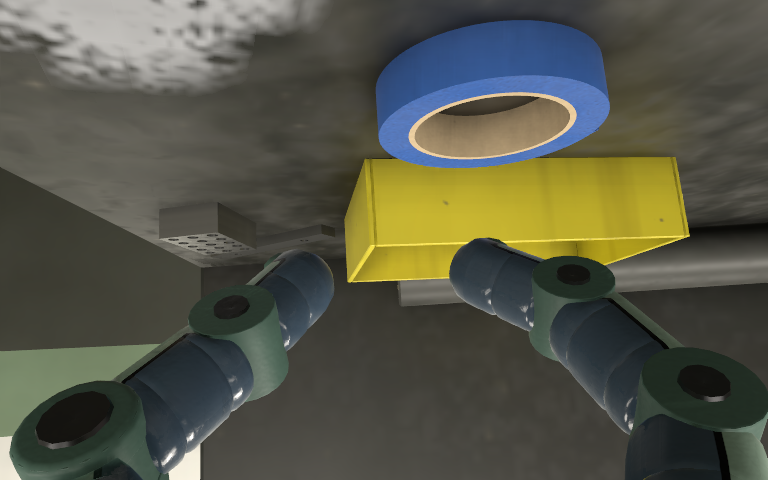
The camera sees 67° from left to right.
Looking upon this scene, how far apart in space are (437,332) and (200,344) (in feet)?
2.17

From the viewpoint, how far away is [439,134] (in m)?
0.32

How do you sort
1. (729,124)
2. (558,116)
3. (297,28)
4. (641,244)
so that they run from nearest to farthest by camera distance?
(297,28) → (558,116) → (729,124) → (641,244)

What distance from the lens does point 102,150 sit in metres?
0.35

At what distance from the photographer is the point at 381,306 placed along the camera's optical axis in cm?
72.8

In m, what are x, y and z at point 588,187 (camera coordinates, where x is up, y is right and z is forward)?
(0.037, 0.144, 0.411)

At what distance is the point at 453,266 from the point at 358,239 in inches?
13.87

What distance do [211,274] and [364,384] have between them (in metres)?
0.24

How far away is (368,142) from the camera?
1.194 feet

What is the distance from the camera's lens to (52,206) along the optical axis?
2.21 metres

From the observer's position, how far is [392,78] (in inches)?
10.51

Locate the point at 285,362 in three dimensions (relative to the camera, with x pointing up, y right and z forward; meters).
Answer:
(-0.017, -0.014, 0.081)

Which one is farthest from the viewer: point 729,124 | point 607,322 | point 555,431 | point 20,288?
point 20,288

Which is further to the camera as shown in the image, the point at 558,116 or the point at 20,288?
the point at 20,288

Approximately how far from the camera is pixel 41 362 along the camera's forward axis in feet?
6.83

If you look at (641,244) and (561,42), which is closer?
(561,42)

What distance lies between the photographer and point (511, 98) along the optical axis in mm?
315

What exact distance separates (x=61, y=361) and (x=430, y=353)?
6.132ft

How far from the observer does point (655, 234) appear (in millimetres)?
411

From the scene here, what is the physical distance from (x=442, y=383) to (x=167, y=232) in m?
0.39

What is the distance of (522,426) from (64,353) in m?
1.94

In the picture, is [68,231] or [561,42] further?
[68,231]

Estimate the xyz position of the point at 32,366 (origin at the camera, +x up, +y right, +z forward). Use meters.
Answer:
(-0.449, -1.246, 2.072)
